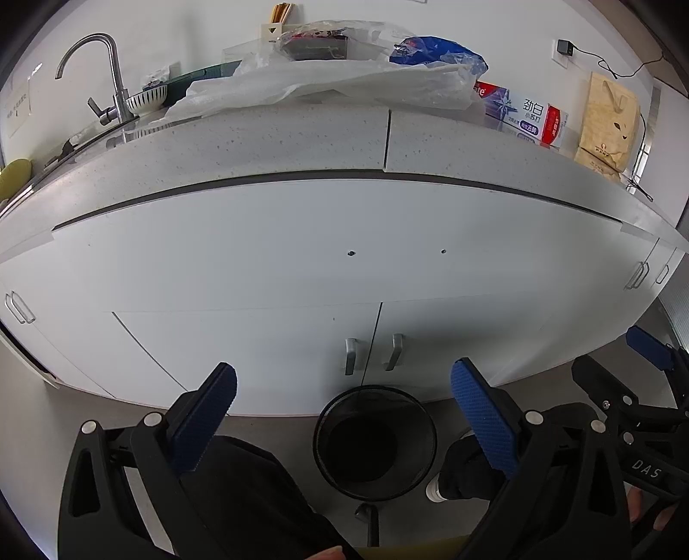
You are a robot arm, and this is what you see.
What's the z-distance of the toothpaste box seen at x=522, y=114 from the camera in cm? A rough figure will do. 20
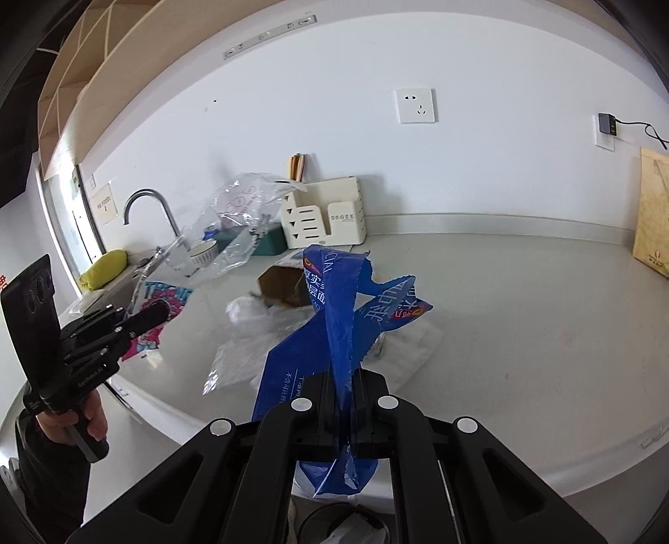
What's the z-distance of pixel x=427, y=144 from the camera in cm? A rough figure will do. 52
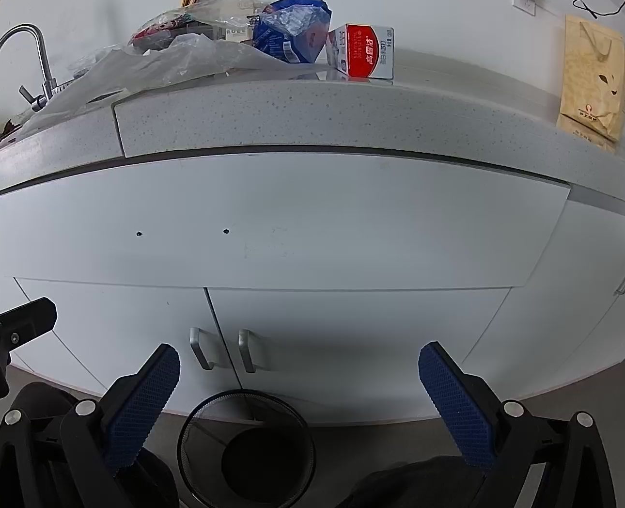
What's the z-distance of the toothpaste box seen at x=362, y=52 from the camera in cm? A rough figure will do. 19
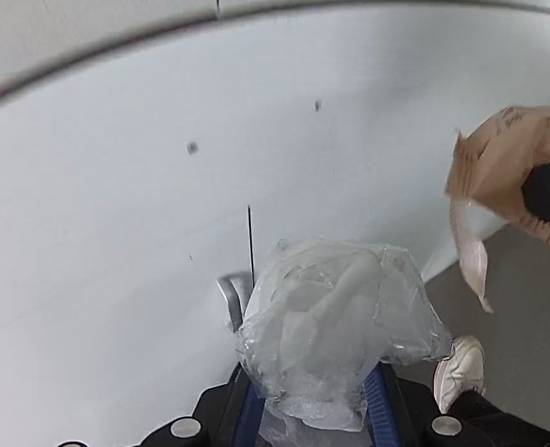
What's the z-distance of pixel x=159, y=93 from the camera in cm? A rough figure will do. 19
